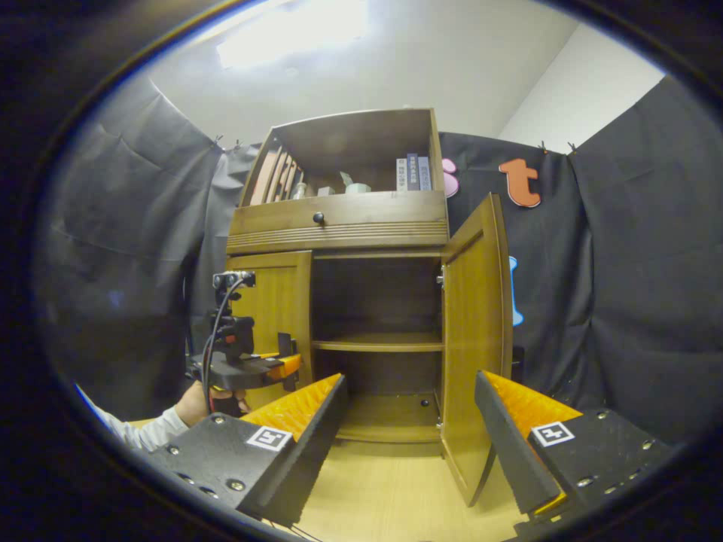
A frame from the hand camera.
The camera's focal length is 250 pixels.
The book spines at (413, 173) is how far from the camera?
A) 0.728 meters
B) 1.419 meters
A
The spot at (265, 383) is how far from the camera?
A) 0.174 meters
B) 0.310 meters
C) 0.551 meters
B
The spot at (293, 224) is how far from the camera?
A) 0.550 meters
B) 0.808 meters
A
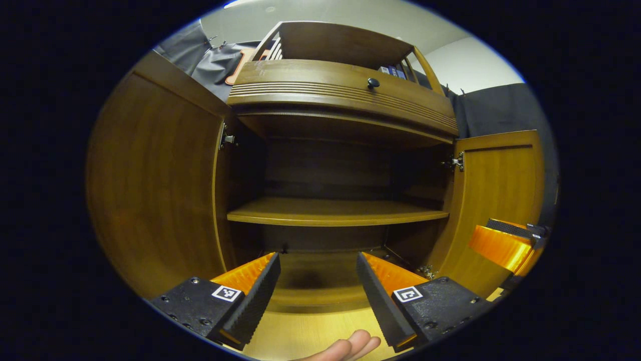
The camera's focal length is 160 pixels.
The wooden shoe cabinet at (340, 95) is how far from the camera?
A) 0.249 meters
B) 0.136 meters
A
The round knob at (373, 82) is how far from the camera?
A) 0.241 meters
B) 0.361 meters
A
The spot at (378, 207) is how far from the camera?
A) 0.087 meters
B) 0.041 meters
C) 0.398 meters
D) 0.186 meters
C
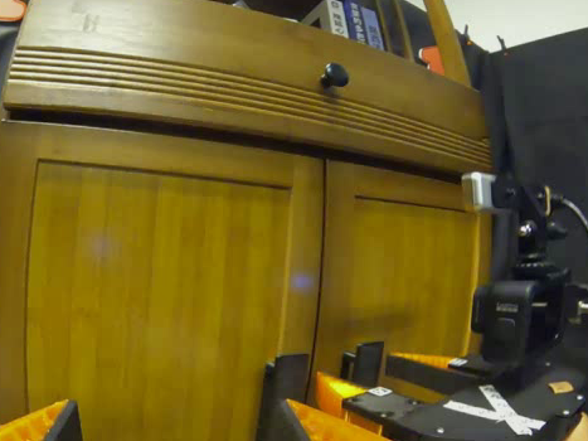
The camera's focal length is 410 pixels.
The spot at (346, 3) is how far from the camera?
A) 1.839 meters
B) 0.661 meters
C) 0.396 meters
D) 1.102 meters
B
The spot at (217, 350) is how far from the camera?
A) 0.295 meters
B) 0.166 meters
A
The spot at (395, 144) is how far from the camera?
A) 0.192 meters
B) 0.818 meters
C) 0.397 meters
C
